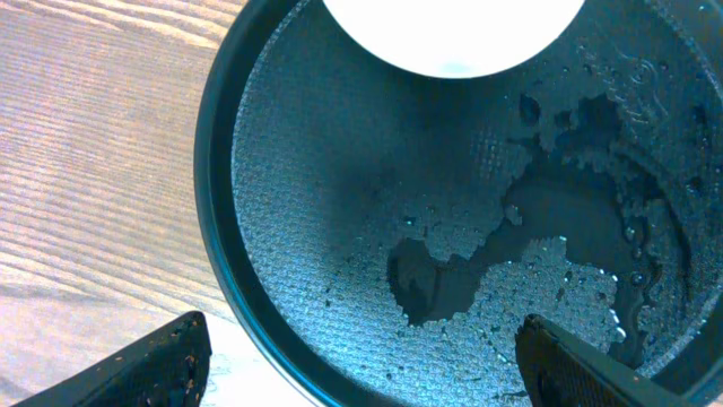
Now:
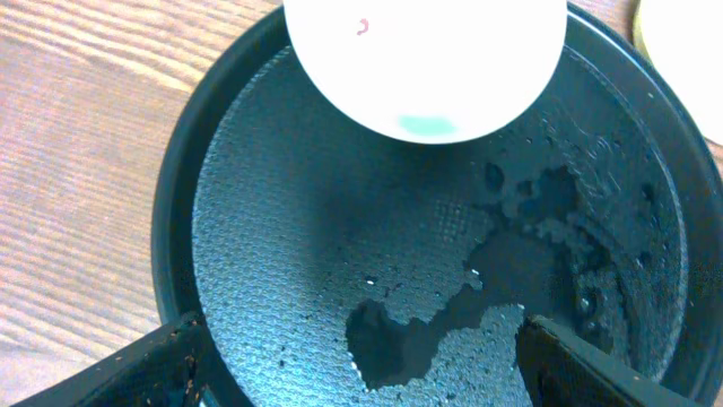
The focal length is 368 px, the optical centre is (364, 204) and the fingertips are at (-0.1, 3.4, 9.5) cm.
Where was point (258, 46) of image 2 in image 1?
out of view
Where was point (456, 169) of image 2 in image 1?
[489, 104]
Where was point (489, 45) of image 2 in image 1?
out of view
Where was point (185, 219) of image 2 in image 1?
[224, 172]
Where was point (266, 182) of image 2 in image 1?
[298, 131]
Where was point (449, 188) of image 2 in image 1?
[482, 124]
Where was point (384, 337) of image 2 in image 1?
[425, 274]
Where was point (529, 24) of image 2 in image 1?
out of view
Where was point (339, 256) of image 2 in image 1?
[376, 198]
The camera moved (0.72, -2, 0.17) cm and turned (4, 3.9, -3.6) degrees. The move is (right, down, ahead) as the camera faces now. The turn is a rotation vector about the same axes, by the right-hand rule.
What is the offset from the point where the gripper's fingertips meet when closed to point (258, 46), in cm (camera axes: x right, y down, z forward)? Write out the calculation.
Same point in image 1: out of view, so can't triangulate
Estimated depth ~ 25.1 cm
Right of the camera = (x - centre x) * depth / focal length = (258 - 364) * 25.1 / 368 = -7.2 cm
Down from the camera = (y - centre y) * depth / focal length = (46 - 204) * 25.1 / 368 = -10.8 cm
From the fingertips = (right, down, depth) - fingertips = (-7.2, -10.8, 25.1) - (-0.1, 3.4, 9.5) = (-7.1, -14.2, 15.6) cm
If I closed now, would that point be between the fingertips? no
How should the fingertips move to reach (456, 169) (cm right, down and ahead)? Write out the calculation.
Same point in image 1: (489, 104)
Lens distortion: small
Corrected for the turn = (489, 104) rotated by (-4, -3.9, 3.6) degrees = (465, 140)
Parallax in y = 140 - 169 = -29 px
Pixels from centre = 140 - 204 = -64 px
Depth = (focal length * move down - pixels from centre * move ahead) / parallax = (368 * (-2) - (-64) * 0.17) / (-29) = (-736 - (-10.88)) / (-29) = -725.12 / (-29) = 25.0 cm
Right of the camera = (x - centre x) * depth / focal length = (456 - 364) * 25.0 / 368 = 6.2 cm
Down from the camera = (y - centre y) * depth / focal length = (169 - 204) * 25.0 / 368 = -2.4 cm
From the fingertips = (right, down, depth) - fingertips = (6.2, -2.4, 25.0) - (-0.1, 3.4, 9.5) = (6.3, -5.8, 15.5) cm
If I closed now, would that point be between the fingertips? no
